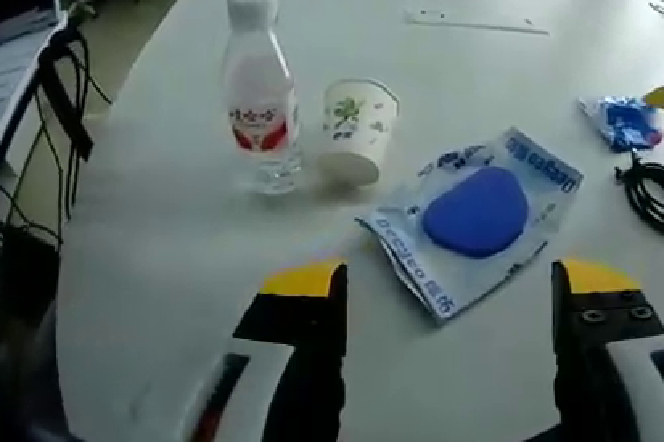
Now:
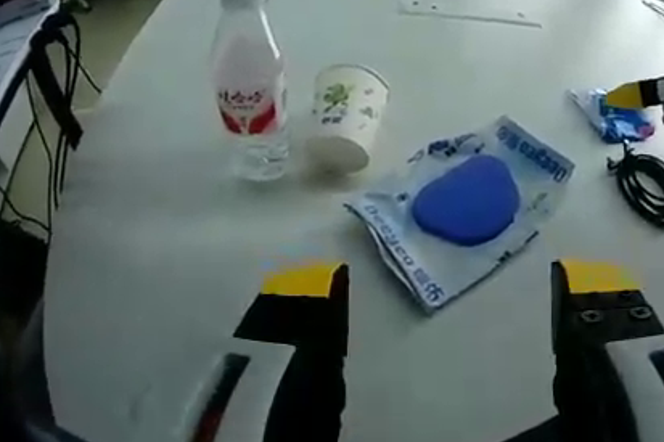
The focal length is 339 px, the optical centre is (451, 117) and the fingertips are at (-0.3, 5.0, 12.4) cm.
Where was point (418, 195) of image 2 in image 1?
[428, 208]
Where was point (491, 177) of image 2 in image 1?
[500, 189]
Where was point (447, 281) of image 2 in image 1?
[458, 293]
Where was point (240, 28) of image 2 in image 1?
[249, 48]
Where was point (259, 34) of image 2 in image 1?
[269, 54]
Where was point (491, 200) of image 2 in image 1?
[500, 211]
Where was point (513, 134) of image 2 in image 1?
[522, 145]
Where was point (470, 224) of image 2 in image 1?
[480, 236]
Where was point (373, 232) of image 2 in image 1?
[385, 245]
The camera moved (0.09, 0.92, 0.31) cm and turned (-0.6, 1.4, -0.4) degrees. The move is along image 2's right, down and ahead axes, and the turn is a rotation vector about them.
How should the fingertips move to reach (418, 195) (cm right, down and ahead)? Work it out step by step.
Match in image 1: (428, 208)
Lens distortion: small
Without the rotation = (428, 208) rotated by (0.6, -1.4, 0.4) degrees = (419, 204)
Shift in y = 204 - 195 = 9 px, too small to triangulate
Depth ≈ 28.2 cm
Right of the camera = (x - centre x) · depth / focal length = (418 - 451) · 28.2 / 339 = -2.7 cm
Down from the camera = (y - centre y) · depth / focal length = (195 - 117) · 28.2 / 339 = 6.5 cm
Offset = (right, down, depth) - fingertips = (-2.7, 6.5, 28.2) - (-0.3, 5.0, 12.4) = (-2.4, 1.5, 15.8) cm
Between the fingers? no
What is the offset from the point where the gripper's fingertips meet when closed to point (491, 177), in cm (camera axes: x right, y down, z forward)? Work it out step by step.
Match in image 1: (500, 189)
Lens distortion: small
Without the rotation = (500, 189) rotated by (0.6, -1.4, 0.4) degrees = (491, 185)
Shift in y = 185 - 177 = 8 px, too small to triangulate
Depth ≈ 31.4 cm
Right of the camera = (x - centre x) · depth / focal length = (491 - 451) · 31.4 / 339 = 3.7 cm
Down from the camera = (y - centre y) · depth / focal length = (177 - 117) · 31.4 / 339 = 5.6 cm
Offset = (right, down, depth) - fingertips = (3.7, 5.6, 31.4) - (-0.3, 5.0, 12.4) = (4.0, 0.6, 19.0) cm
Between the fingers? no
